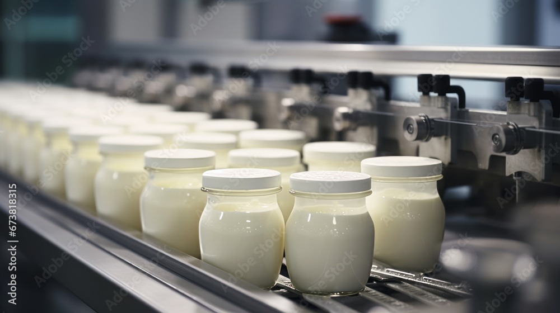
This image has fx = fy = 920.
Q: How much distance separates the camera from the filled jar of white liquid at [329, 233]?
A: 698 millimetres.
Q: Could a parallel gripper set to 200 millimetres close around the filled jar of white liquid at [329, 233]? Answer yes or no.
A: Yes.
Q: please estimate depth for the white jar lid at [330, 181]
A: 696 millimetres.
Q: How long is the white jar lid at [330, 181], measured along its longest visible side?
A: 62 millimetres.
